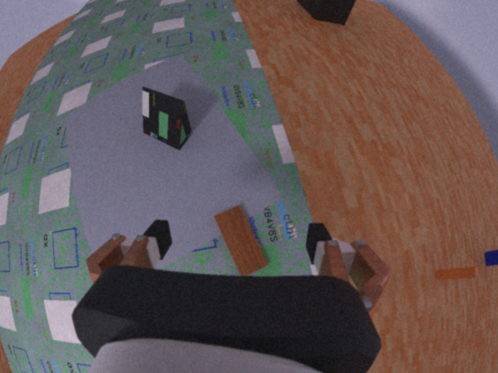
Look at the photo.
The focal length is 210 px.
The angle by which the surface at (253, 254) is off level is 0 degrees.
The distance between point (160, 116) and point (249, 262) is 19.6 cm.
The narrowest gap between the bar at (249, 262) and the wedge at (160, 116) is 9.5 cm.
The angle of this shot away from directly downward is 21 degrees.
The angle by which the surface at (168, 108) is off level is 65 degrees.
